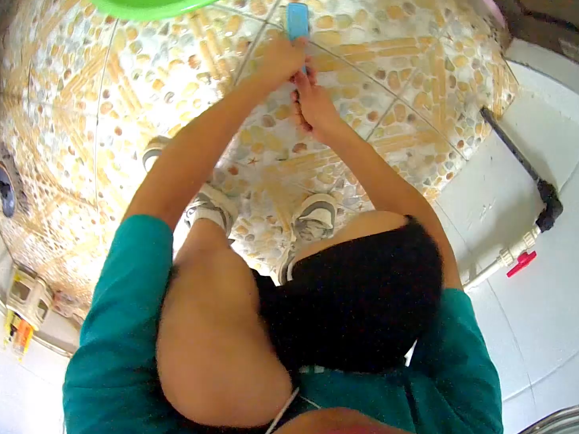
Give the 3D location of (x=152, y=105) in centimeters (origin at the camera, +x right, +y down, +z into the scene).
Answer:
(-28.3, -22.9, 40.6)

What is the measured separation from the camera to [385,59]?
37.4 centimetres

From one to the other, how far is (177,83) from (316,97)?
0.272m

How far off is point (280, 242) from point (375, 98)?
0.451 meters

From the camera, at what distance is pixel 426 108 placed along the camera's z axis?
0.438 meters

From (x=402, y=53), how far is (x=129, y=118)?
0.582m

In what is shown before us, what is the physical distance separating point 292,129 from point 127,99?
36.4 cm

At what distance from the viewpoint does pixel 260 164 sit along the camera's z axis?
0.530 meters

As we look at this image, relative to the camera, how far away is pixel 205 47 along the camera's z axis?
0.345 meters

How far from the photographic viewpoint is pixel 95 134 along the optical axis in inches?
16.19

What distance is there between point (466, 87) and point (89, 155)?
91.8 centimetres

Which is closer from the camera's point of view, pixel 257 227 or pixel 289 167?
pixel 289 167

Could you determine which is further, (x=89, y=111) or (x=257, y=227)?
(x=257, y=227)

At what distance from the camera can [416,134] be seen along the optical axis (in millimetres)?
485

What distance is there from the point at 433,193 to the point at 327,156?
329 mm

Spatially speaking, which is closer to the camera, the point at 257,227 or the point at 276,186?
the point at 276,186

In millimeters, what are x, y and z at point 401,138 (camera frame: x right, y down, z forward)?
(255, -179, 494)

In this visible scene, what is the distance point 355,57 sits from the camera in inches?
14.70

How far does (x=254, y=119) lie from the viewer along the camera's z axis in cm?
46.1

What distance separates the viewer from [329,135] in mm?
354

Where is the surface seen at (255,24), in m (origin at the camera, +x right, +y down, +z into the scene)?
(-0.061, -0.339, 0.326)
